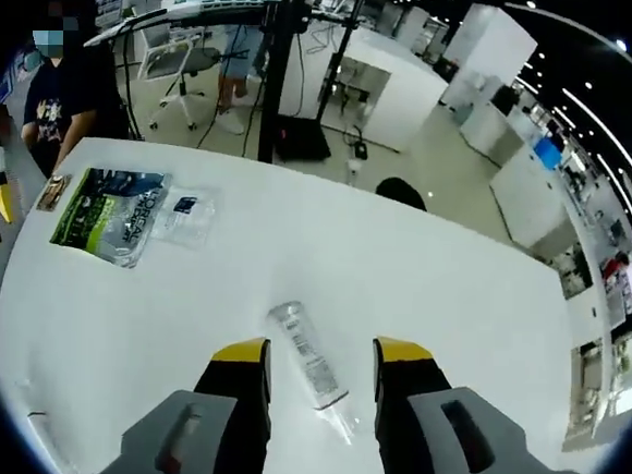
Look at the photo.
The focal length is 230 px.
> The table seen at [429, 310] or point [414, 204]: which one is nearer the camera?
the table seen at [429, 310]
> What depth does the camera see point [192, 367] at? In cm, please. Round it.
14 cm
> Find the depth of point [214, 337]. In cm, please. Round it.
15 cm
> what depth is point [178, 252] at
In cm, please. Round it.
18 cm
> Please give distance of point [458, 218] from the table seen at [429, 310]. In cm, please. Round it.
162 cm
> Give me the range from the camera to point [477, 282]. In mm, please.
255 mm
